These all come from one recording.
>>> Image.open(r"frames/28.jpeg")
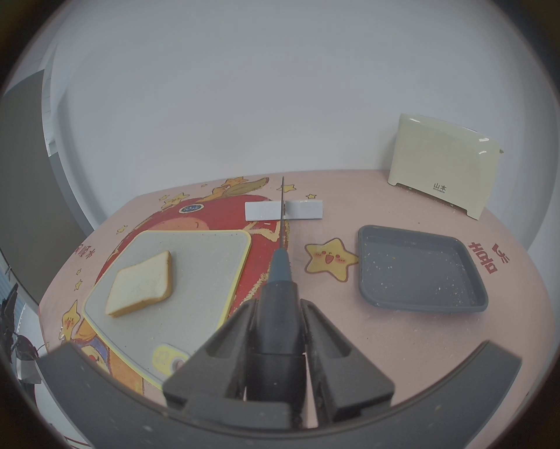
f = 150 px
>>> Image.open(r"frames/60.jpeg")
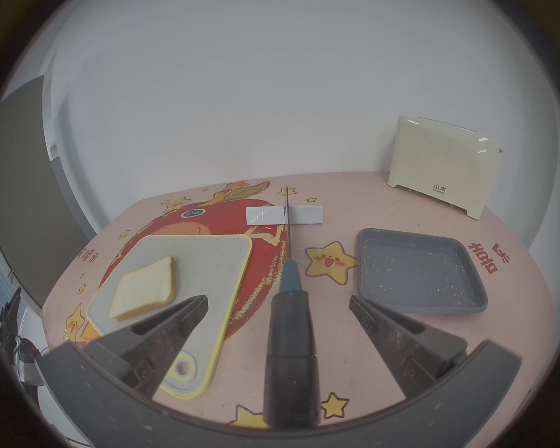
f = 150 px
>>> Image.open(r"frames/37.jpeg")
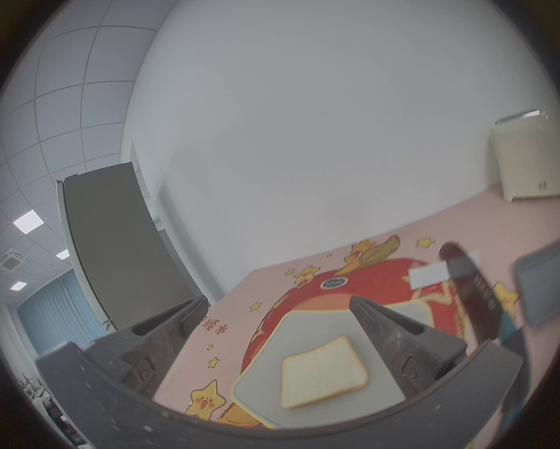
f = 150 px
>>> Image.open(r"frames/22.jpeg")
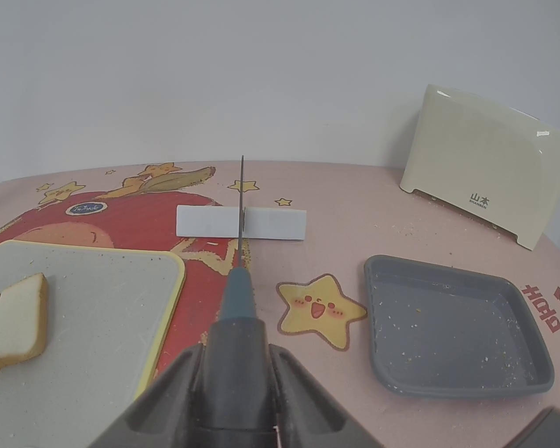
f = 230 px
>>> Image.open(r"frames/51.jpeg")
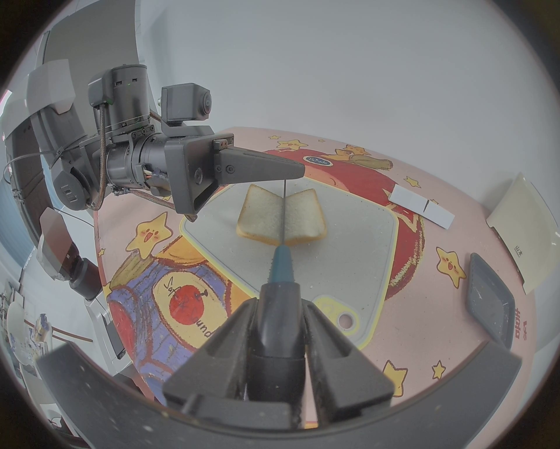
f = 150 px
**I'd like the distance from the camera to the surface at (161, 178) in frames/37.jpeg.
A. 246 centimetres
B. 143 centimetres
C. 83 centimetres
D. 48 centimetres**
D.

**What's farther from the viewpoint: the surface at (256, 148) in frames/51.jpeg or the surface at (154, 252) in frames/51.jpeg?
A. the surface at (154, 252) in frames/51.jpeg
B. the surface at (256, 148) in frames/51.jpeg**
B.

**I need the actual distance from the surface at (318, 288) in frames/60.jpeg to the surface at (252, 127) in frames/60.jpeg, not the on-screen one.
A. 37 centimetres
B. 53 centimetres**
A.

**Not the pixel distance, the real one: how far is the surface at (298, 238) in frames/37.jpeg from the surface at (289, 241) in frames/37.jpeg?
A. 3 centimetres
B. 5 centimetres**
A.

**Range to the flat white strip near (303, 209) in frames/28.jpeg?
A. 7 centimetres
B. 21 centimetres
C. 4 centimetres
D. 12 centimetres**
B.

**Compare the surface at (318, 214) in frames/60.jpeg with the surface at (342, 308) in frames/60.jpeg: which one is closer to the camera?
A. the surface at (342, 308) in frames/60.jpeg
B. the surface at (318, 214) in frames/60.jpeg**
A.

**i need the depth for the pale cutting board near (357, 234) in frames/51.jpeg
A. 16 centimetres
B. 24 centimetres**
A.

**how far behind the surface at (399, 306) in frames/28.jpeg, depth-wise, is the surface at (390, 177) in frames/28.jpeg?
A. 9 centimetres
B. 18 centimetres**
B.

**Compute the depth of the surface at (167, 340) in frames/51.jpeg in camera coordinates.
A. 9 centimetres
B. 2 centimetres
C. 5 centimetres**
A.

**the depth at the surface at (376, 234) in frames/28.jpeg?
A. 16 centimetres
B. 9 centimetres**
A.

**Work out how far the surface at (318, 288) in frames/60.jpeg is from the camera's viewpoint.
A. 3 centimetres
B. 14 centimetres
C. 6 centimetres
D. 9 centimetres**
B.

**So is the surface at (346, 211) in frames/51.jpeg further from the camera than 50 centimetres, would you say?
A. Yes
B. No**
B.

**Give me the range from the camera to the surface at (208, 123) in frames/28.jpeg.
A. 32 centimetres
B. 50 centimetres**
A.

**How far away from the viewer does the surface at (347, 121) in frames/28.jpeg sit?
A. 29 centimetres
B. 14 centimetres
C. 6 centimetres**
A.

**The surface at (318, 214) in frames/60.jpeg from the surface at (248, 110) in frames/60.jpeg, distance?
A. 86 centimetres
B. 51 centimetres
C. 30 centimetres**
C.

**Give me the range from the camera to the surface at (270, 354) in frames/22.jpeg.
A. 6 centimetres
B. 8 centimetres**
B.

